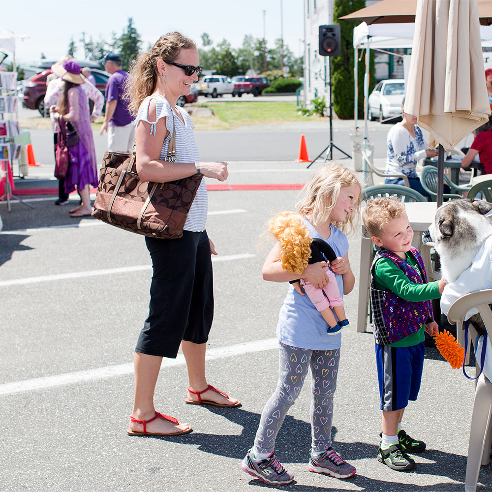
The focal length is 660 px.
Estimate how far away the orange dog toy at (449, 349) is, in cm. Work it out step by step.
Opposite edges: (436, 333), (462, 365)
True span ≈ 18.2 cm
Apparent span = √((462 - 436)² + (365 - 333)²) = 41 px
Distance from the camera = focal length × true span / apparent span = 660 × 18.2 / 41 = 293.0 cm
